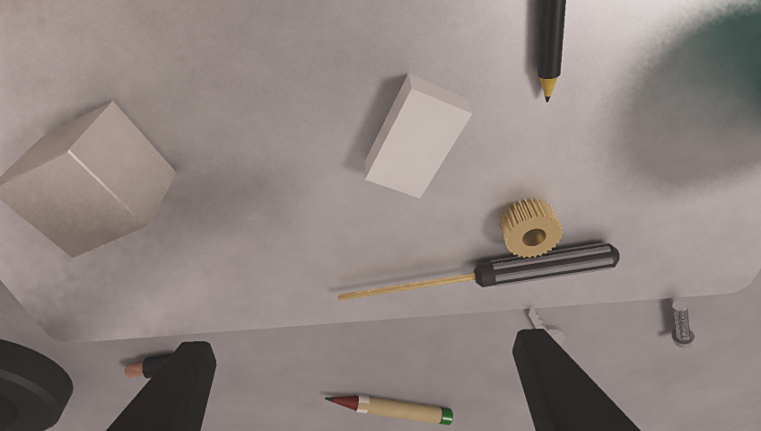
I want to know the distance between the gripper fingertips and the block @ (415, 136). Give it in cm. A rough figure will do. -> The block @ (415, 136) is 9 cm away.
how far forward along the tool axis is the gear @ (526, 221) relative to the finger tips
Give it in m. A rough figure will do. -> Approx. 0.09 m.
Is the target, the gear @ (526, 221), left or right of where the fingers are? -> The gear @ (526, 221)? right.
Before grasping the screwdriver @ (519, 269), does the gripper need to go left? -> no
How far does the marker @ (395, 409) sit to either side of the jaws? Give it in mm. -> 19 mm to the right, more or less.
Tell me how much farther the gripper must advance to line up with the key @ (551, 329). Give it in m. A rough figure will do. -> Approx. 0.10 m.
